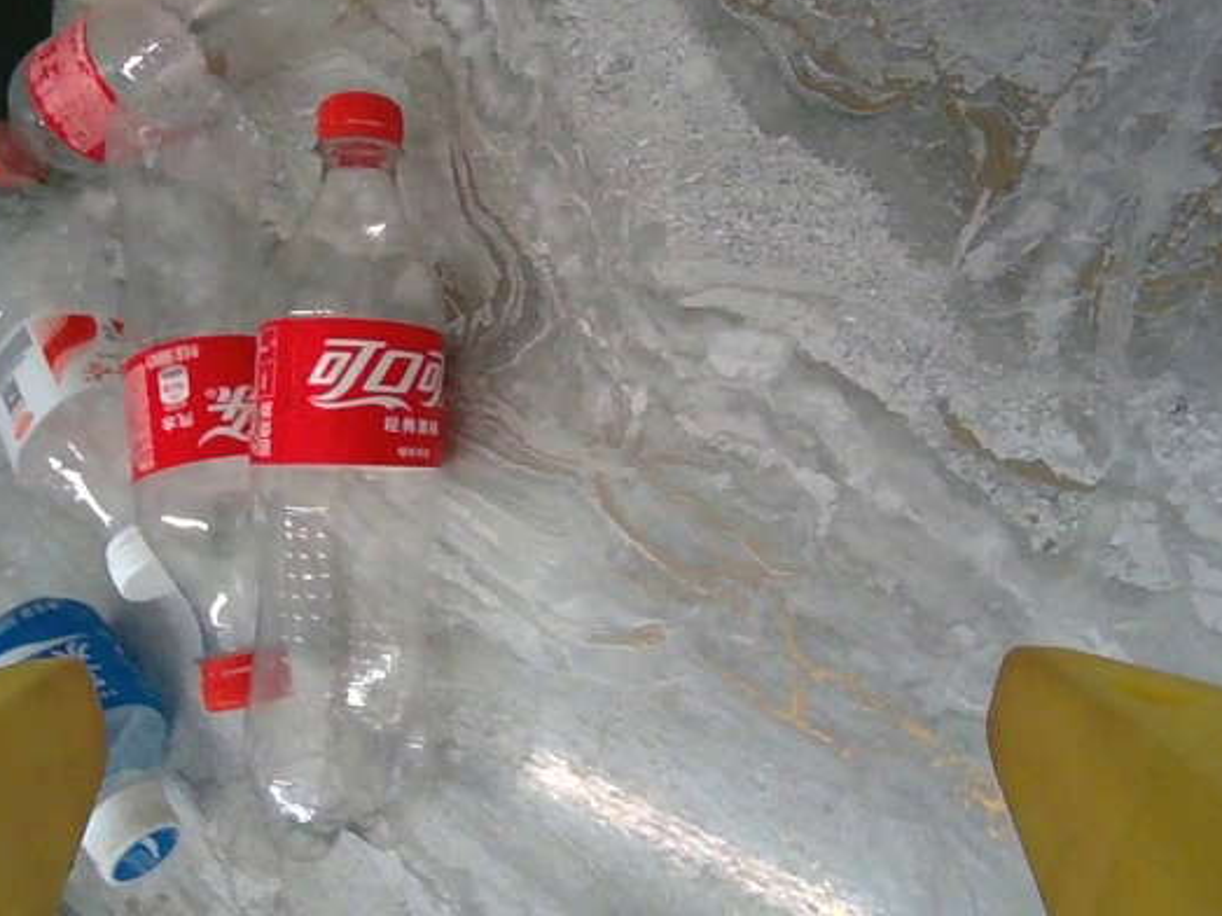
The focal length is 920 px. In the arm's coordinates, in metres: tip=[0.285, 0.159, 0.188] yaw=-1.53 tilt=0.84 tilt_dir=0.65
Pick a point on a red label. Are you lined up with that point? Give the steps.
Red label: at (344, 389)
Where the gripper would land if it went straight down: (908, 609)
Error right in the picture ≈ -0.144 m
Error up in the picture ≈ 0.067 m
Picture right, in the arm's axes = (cos(yaw), sin(yaw)) = (cos(-1.53), sin(-1.53)) = (0.041, -0.999)
Picture up, in the arm's axes = (-sin(yaw), cos(yaw)) = (0.999, 0.041)
Move = error right × picture right + error up × picture up = -0.144 × (0.041, -0.999) + 0.067 × (0.999, 0.041) = (0.061, 0.147) m
Goal = tip + move = (0.285, 0.159) + (0.061, 0.147) = (0.346, 0.306) m
Length of the move = √(0.061² + 0.147²) = 0.159 m
Lined up (within 0.02 m)? 0.159 ≥ 0.02, so no
